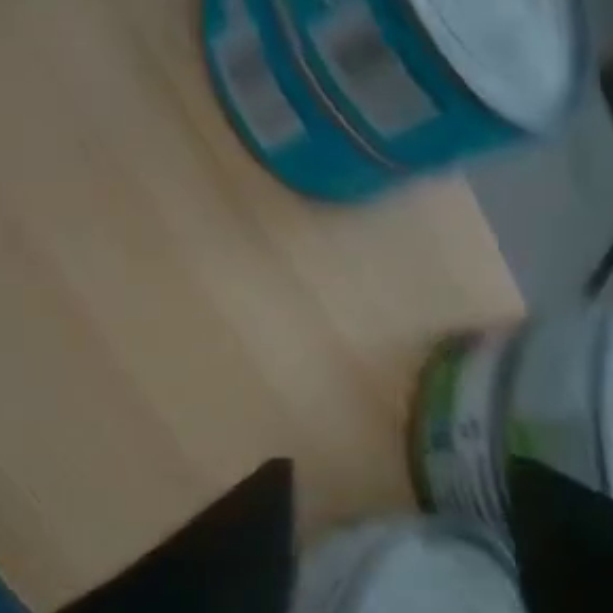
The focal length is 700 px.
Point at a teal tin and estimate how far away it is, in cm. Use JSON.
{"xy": [387, 75], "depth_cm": 14.8}
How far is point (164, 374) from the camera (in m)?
0.159
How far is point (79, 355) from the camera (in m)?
0.145
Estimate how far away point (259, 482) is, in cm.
9.4
